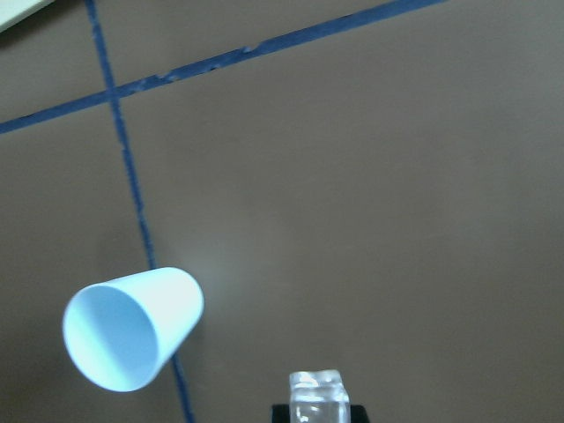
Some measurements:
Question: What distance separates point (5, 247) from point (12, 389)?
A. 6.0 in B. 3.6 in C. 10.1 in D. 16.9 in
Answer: A

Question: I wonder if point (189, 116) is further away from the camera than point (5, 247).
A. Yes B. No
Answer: B

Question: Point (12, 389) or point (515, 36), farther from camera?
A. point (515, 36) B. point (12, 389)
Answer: B

